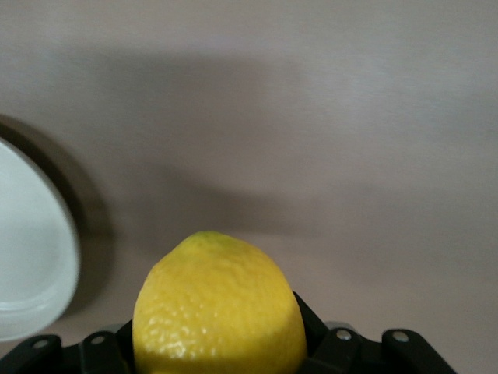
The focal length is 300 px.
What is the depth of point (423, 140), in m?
0.203
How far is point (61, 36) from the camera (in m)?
0.199
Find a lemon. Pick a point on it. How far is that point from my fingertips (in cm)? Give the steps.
Where the fingertips would meet: at (231, 298), depth ≈ 16.4 cm
Lemon: at (216, 312), depth ≈ 8.9 cm
Forward = object depth - fingertip depth = 8.9 - 16.4 = -7.5 cm
Right of the fingertips ≈ 0.1 cm
Down from the fingertips ≈ -2.3 cm
Distance = √(forward² + right² + down²) = √((-7.5)² + 0.1² + (-2.3)²) = 7.8 cm
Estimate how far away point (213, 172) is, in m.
0.218
